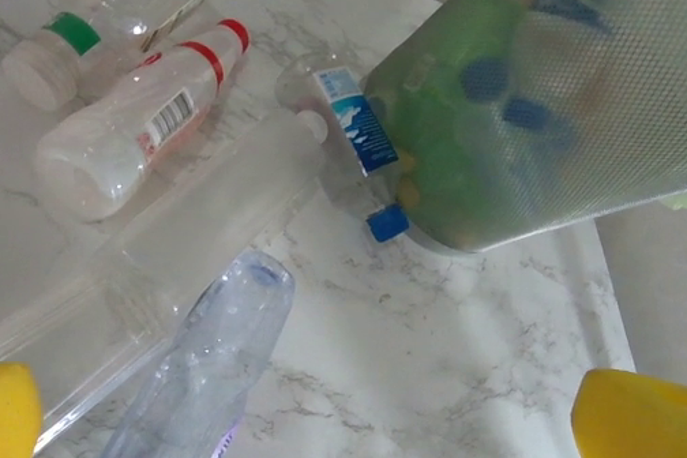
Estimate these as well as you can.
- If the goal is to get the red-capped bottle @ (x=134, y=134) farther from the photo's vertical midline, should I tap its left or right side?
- Right.
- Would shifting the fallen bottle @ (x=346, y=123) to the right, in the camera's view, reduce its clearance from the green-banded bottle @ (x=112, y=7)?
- No.
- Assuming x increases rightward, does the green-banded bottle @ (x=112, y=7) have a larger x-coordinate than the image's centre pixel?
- No.
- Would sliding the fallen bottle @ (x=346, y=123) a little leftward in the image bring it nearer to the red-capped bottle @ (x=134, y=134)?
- Yes.
